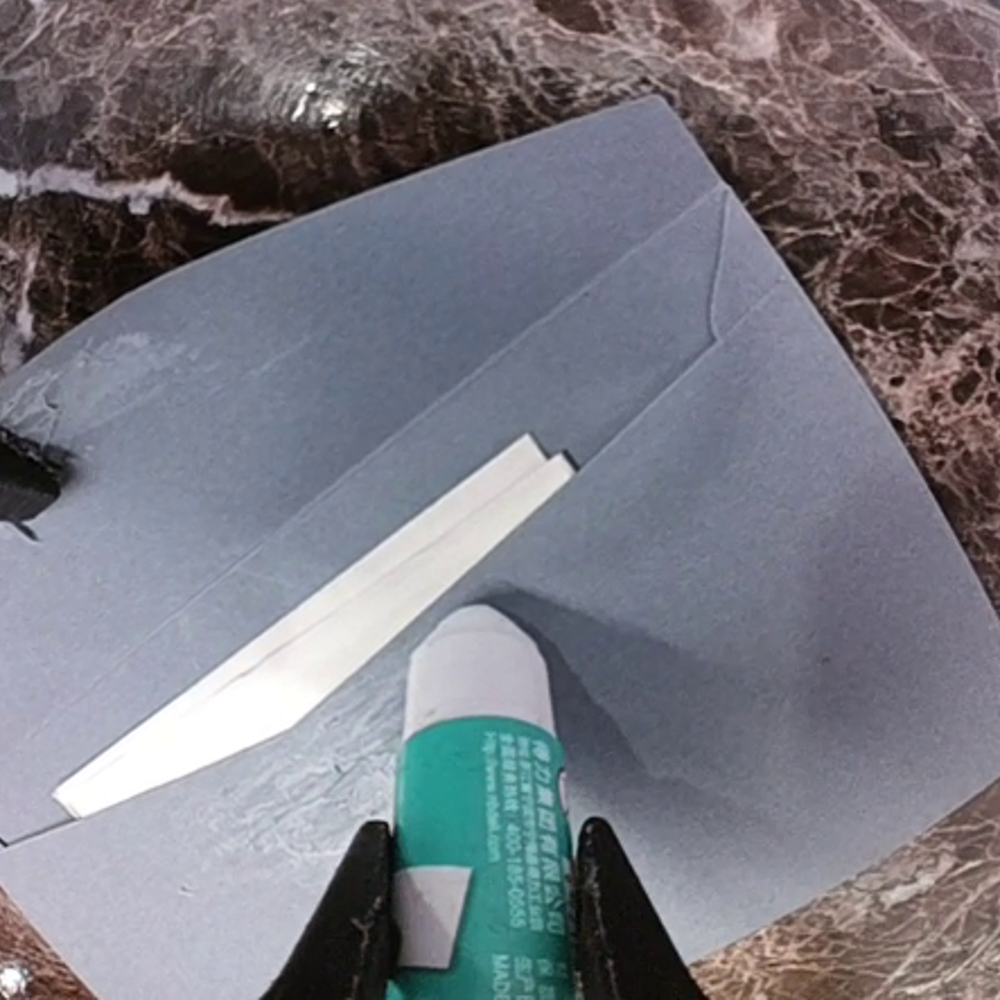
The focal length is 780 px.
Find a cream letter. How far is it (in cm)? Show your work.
Position in the image: (344, 606)
Edges: (296, 608), (348, 677)
Size in the image = √((348 − 296)² + (677 − 608)²) = 86 px
Real size ≈ 1.4 cm
Depth = focal length × real size / size in the image = 780 × 1.4 / 86 = 12.7 cm
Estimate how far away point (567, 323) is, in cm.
11.0
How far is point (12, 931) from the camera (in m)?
0.158
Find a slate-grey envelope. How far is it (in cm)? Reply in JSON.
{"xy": [795, 572], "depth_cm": 10.9}
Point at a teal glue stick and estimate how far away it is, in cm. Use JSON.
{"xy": [484, 797], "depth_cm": 8.4}
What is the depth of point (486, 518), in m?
0.116
